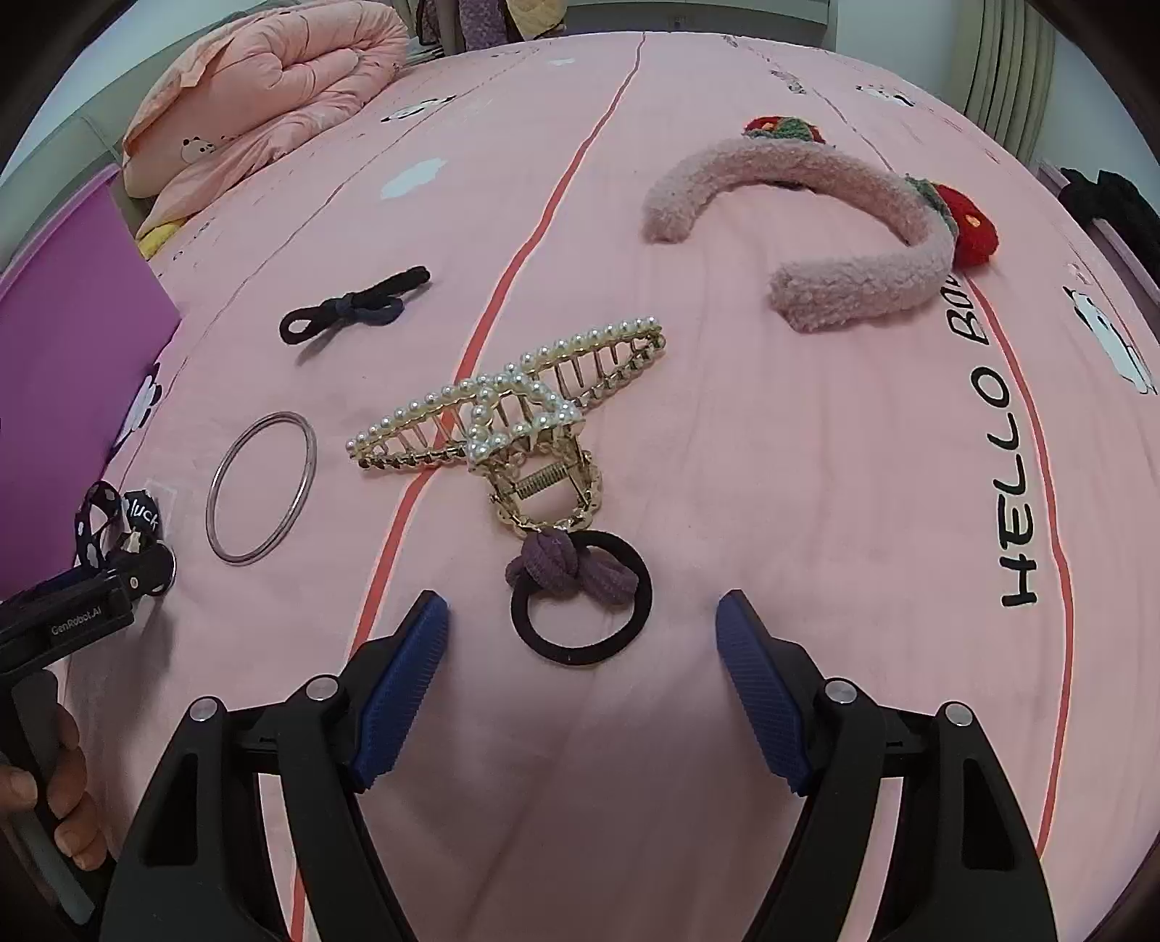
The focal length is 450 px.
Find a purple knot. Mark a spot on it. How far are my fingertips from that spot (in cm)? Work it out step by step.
Where the fingertips would meet: pixel (586, 617), depth: about 12.9 cm
Purple knot: pixel (549, 557), depth: about 11.3 cm
Ahead = object depth - fingertip depth = 11.3 - 12.9 = -1.6 cm
Right of the fingertips: about -1.0 cm
Down from the fingertips: about -2.0 cm
Distance = sqrt(ahead^2 + right^2 + down^2) = sqrt((-1.6)^2 + (-1.0)^2 + (-2.0)^2) = 2.7 cm
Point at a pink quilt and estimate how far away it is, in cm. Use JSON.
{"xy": [831, 475], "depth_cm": 12.3}
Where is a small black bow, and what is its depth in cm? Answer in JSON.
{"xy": [376, 306], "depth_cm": 18.2}
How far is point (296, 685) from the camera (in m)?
0.114
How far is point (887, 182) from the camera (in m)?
0.160
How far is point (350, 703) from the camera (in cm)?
7.1
